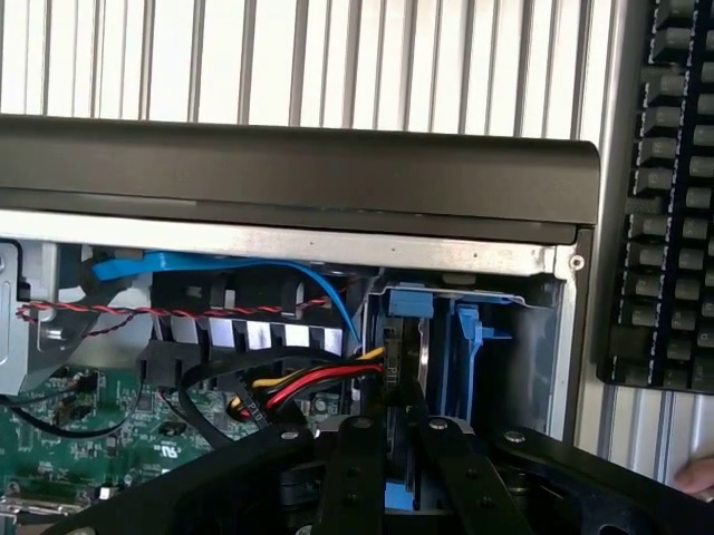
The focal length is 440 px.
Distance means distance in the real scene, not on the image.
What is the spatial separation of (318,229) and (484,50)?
24.2 cm

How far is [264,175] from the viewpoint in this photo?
0.502 ft

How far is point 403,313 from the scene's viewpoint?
0.16 m

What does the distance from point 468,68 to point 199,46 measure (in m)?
0.20

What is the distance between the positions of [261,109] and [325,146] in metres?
0.20

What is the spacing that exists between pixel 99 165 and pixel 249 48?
218mm

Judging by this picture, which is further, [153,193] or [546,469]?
[153,193]

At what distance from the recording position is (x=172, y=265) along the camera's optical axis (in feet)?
0.55

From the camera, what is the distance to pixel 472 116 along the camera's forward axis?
31.8cm

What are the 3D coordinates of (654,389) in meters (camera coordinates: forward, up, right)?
(0.315, -0.085, 0.216)

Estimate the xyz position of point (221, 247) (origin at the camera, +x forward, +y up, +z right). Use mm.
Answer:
(158, 9, -49)

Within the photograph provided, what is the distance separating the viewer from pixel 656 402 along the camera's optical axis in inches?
12.39

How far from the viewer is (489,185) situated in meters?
0.15

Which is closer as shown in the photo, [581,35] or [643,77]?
[643,77]

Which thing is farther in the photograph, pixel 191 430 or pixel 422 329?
pixel 191 430

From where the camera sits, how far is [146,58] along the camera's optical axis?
33.8 centimetres

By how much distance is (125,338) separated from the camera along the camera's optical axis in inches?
13.16

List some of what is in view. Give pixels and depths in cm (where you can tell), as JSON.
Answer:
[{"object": "disk", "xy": [407, 334], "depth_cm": 17.0}, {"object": "cables", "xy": [300, 385]}, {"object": "keyboard", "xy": [671, 200], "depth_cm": 27.8}]
